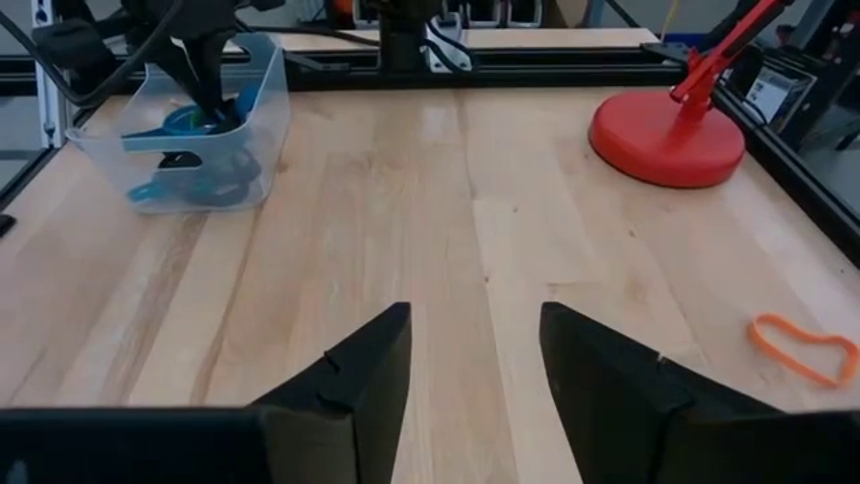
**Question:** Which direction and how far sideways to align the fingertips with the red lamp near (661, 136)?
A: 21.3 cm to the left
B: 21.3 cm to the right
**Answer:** B

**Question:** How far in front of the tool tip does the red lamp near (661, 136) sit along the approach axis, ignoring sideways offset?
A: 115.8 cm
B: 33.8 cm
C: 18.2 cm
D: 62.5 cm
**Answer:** B

